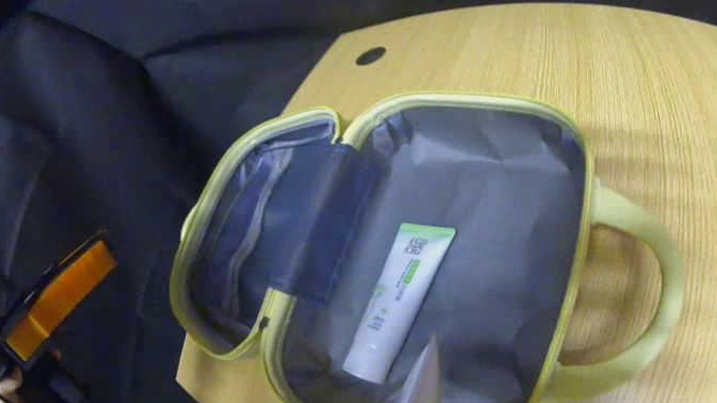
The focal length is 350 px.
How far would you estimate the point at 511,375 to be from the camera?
0.203 m

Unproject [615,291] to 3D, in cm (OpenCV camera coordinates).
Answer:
(19.8, 6.9, 20.5)

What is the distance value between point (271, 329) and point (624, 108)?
427 mm

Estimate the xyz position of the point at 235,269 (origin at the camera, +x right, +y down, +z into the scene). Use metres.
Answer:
(-0.157, 0.090, 0.413)

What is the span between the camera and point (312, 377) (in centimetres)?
28.4

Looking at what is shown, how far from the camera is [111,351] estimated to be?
749mm

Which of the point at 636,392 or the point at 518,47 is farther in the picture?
the point at 518,47

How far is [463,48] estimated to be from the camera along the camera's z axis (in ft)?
1.459

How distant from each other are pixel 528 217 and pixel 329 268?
19.7 cm

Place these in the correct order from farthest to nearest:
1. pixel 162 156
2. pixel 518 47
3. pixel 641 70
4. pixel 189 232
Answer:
pixel 162 156
pixel 189 232
pixel 518 47
pixel 641 70

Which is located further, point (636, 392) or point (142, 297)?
point (142, 297)

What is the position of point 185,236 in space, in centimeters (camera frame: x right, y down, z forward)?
(-24.4, 4.3, 44.2)

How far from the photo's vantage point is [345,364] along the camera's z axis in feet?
0.939

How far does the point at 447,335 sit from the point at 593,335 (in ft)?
0.398

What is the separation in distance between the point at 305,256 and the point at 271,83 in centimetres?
58.7

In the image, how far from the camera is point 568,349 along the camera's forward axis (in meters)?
0.205

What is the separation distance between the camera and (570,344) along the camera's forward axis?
206 millimetres

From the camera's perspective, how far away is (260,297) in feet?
1.222

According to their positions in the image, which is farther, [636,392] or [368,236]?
[368,236]

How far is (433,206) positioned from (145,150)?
78.7cm

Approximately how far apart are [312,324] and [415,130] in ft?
0.822

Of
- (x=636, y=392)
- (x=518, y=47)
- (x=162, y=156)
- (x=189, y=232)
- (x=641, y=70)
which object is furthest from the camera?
(x=162, y=156)

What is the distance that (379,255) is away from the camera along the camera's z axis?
33.7 centimetres
